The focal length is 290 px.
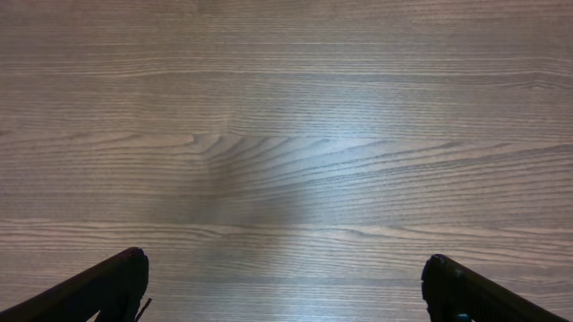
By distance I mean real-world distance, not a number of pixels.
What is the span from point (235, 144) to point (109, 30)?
24.0 centimetres

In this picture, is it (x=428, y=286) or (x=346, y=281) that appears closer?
(x=428, y=286)

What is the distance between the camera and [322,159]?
40.5 cm

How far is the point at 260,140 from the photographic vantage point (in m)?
0.404

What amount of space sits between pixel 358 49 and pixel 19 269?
556 mm

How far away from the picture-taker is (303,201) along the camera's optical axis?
0.402m

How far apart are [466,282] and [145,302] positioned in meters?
0.431

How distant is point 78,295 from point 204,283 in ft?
1.195

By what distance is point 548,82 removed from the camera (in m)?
0.415

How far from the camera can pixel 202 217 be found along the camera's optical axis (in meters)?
0.399

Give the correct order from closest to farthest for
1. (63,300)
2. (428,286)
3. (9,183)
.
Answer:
(63,300), (428,286), (9,183)

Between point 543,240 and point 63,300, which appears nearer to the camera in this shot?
point 63,300

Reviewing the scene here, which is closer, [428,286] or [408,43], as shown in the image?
[428,286]

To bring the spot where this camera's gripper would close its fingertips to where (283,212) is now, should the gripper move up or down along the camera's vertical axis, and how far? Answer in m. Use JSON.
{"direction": "down", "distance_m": 0.036}

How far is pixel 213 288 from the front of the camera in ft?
1.299

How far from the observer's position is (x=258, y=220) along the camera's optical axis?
1.313ft

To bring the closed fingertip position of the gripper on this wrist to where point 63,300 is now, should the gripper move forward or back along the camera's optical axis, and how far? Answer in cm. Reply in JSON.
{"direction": "back", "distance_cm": 3.4}

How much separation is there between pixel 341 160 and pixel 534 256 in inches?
12.06

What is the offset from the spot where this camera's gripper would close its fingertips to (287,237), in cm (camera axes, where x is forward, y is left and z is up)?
(30.5, -0.1, -7.1)

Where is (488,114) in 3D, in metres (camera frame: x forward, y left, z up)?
(0.412, -0.286, 0.067)

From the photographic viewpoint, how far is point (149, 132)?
15.78 inches

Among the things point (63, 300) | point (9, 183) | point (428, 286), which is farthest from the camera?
point (9, 183)

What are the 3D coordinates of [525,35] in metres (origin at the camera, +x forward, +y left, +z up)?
(0.417, -0.345, 0.183)

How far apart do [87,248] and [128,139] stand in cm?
15.9

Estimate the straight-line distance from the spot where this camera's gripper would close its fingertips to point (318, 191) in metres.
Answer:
0.311

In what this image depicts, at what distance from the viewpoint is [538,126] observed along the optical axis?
41.3 centimetres

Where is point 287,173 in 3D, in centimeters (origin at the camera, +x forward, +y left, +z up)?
(40.3, 0.0, -1.6)
